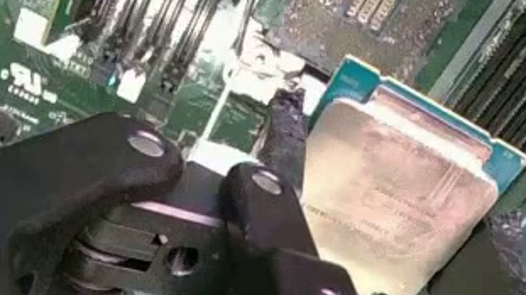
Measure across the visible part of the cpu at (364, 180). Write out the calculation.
Physical span ~ 4.1 cm
Opposite edges: (306, 147), (465, 239)
Span in pixels = sqrt((465 - 306)**2 + (239 - 147)**2) = 184 px
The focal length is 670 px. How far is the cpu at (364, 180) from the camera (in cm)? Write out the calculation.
Distance from the camera = focal length * physical span / span in pixels = 670 * 4.1 / 184 = 14.9 cm
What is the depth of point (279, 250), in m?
0.092
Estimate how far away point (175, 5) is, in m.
0.257
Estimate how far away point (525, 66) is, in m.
0.267
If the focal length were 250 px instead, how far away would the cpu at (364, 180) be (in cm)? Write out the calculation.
Distance from the camera = focal length * physical span / span in pixels = 250 * 4.1 / 184 = 5.6 cm
